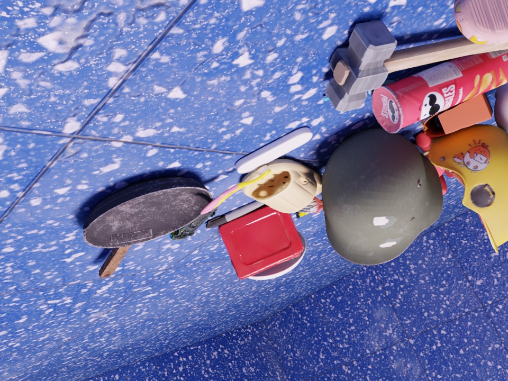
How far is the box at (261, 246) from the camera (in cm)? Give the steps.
Opposite edges: (233, 266), (302, 236)
Real size across the view ≈ 16.4 cm
Apparent size = sqrt((302 - 233)^2 + (266 - 236)^2) = 75 px
Focal length ≈ 490 px
Distance = focal length * real size / apparent size = 490 * 16.4 / 75 = 107.1 cm
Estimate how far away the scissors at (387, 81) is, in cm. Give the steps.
Opposite edges: (323, 96), (410, 70)
Real size across the view ≈ 13.2 cm
Apparent size = sqrt((410 - 323)^2 + (96 - 70)^2) = 91 px
Distance = focal length * real size / apparent size = 490 * 13.2 / 91 = 71.1 cm
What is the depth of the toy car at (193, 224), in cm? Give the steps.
Opposite edges: (170, 237), (216, 209)
Real size across the view ≈ 10.0 cm
Apparent size = sqrt((216 - 170)^2 + (237 - 209)^2) = 54 px
Distance = focal length * real size / apparent size = 490 * 10.0 / 54 = 90.7 cm
